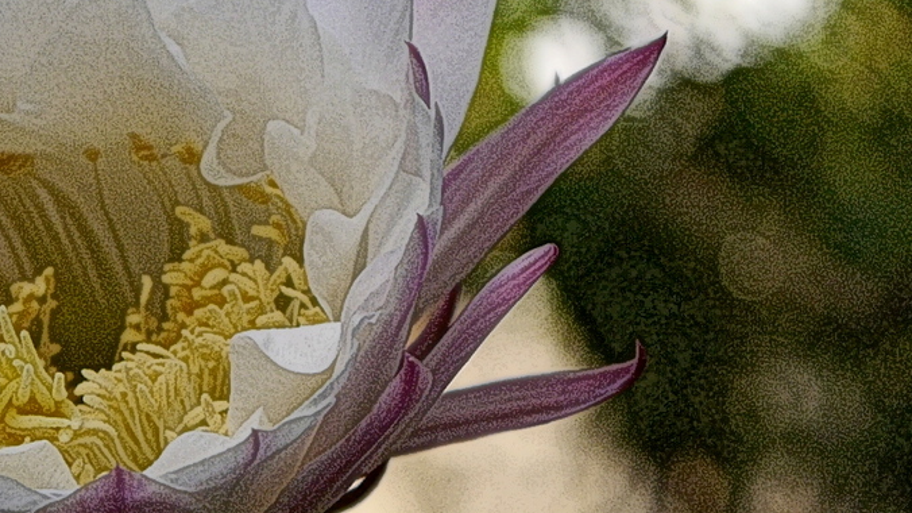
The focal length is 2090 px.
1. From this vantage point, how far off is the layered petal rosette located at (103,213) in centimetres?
27.5
